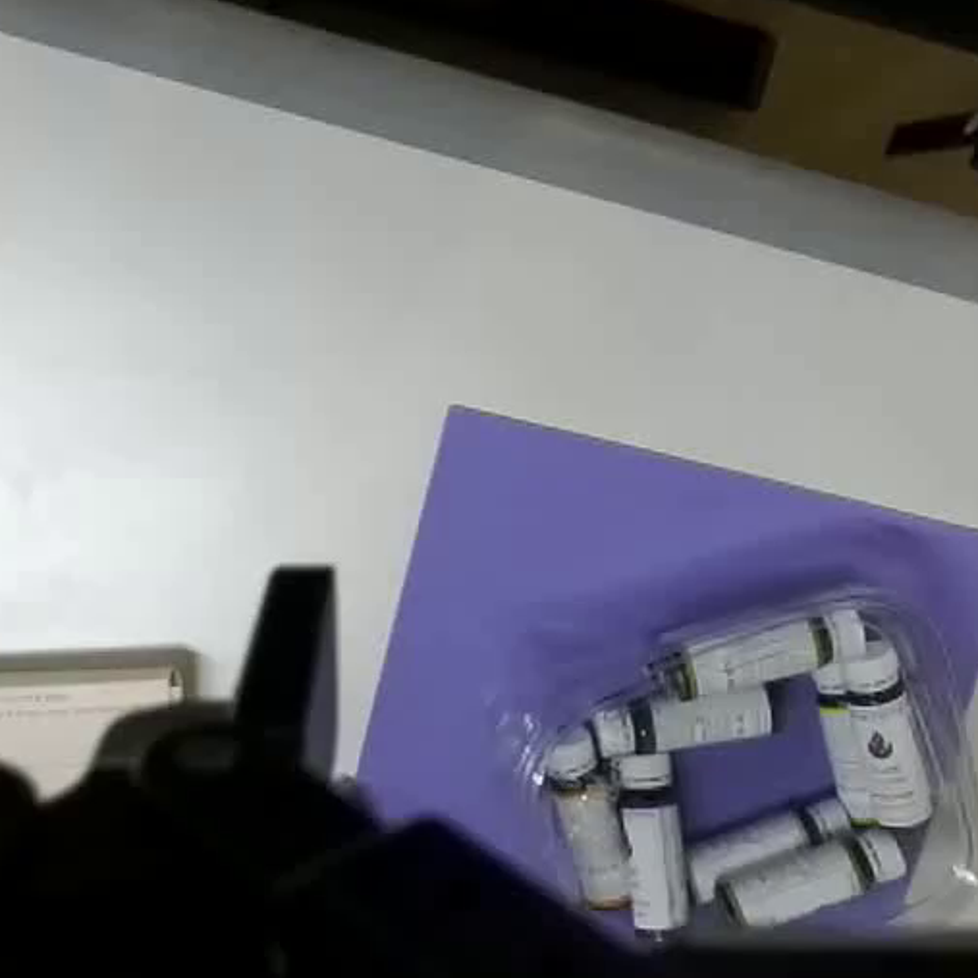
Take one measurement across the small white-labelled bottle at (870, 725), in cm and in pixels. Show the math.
Real size ~ 9.5 cm
Opposite edges: (841, 609), (895, 826)
Size in pixels = sqrt((895 - 841)**2 + (826 - 609)**2) = 224 px
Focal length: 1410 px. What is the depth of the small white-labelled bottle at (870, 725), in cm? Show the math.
Depth = focal length * real size / size in pixels = 1410 * 9.5 / 224 = 59.8 cm
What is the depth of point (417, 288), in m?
0.576
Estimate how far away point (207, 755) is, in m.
0.115
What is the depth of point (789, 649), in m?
0.584
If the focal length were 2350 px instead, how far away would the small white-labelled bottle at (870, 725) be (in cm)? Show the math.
Depth = focal length * real size / size in pixels = 2350 * 9.5 / 224 = 99.7 cm
